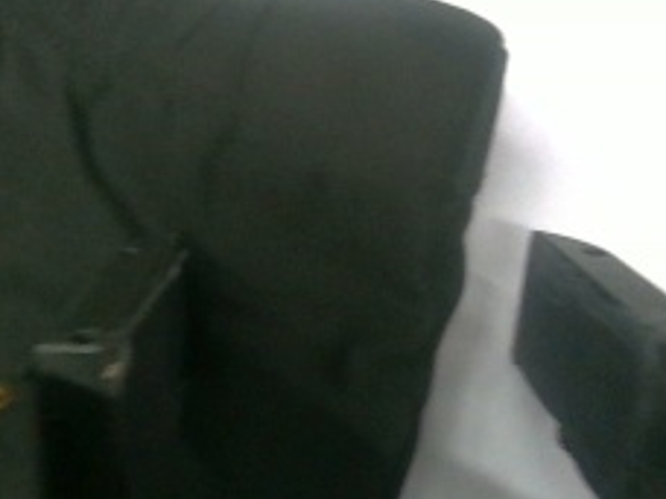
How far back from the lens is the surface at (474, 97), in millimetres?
106 mm
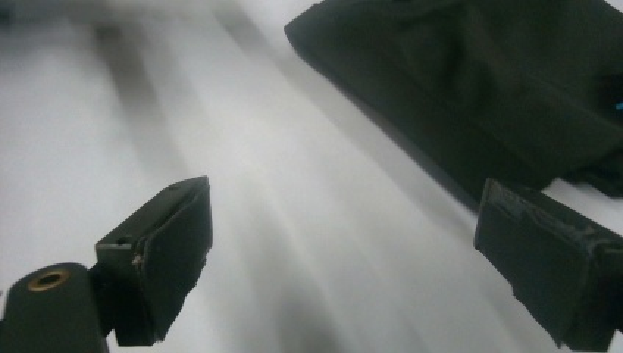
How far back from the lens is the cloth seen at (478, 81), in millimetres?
159 mm
